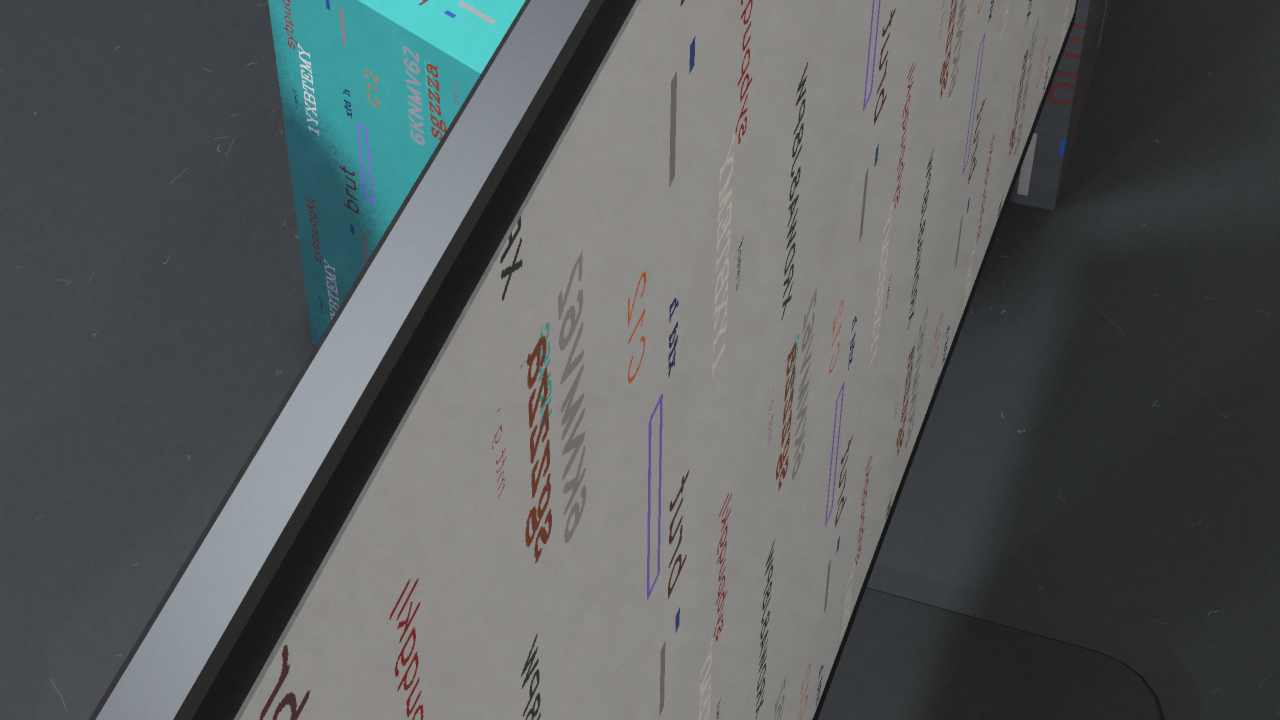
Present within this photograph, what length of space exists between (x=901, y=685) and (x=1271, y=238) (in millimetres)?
245

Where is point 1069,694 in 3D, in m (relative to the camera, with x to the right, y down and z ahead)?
(0.125, 0.097, 0.735)

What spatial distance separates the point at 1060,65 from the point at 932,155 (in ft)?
1.00

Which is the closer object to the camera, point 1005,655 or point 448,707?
point 448,707

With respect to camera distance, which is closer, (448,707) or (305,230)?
(448,707)

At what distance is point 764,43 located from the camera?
35.6 centimetres

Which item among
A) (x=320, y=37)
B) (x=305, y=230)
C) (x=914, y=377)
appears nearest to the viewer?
(x=914, y=377)

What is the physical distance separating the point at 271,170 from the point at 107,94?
0.08 metres

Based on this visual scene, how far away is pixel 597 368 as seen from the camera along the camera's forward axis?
31.0 centimetres

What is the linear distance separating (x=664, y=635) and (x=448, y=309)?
0.15 metres

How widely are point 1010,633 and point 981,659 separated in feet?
0.04

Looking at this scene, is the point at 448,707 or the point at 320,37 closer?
the point at 448,707

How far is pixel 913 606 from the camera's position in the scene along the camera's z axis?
2.483ft

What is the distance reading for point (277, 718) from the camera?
229mm

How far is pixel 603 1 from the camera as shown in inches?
10.79

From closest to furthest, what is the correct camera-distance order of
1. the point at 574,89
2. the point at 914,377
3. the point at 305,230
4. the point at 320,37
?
the point at 574,89
the point at 914,377
the point at 320,37
the point at 305,230

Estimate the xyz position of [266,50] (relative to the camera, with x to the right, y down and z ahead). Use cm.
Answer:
(-14.0, -11.6, 94.7)

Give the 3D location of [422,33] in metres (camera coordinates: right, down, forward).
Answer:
(-0.060, -0.089, 0.692)

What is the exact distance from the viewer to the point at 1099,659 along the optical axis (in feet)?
2.44

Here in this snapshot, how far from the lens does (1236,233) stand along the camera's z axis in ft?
2.89

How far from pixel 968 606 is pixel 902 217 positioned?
265mm

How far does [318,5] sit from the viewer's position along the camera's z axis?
2.359 ft

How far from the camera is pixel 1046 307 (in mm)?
857
